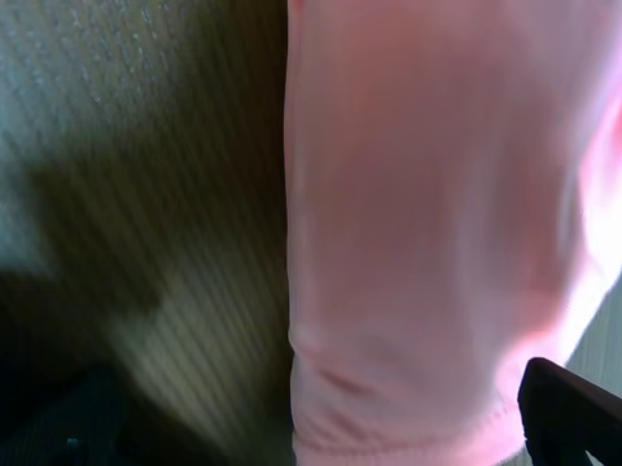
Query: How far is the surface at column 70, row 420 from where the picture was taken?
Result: I'd estimate 81 millimetres.
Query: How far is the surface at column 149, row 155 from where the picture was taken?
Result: I'd estimate 102 millimetres.
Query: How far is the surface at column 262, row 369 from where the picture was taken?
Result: I'd estimate 143 millimetres.
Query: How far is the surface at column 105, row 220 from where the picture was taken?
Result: I'd estimate 103 millimetres.
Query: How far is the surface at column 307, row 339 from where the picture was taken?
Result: I'd estimate 120 millimetres.
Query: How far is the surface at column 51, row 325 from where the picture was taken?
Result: I'd estimate 105 millimetres.
